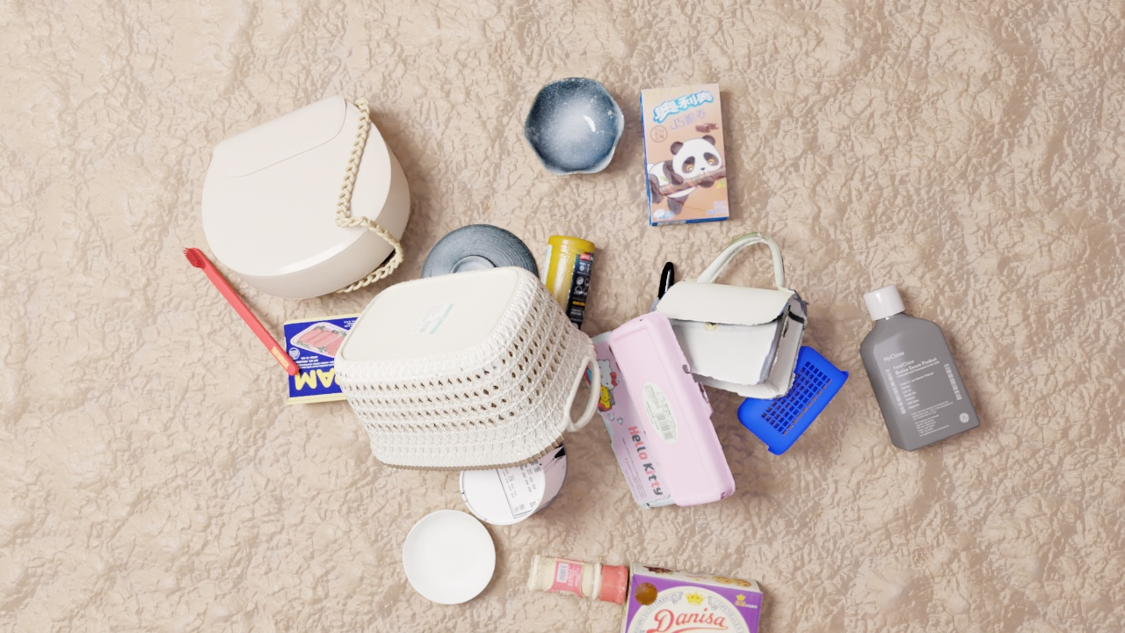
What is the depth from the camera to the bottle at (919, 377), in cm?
88.1
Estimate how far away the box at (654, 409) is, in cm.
85.1
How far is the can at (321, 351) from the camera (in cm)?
90.2
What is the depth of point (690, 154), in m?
0.885
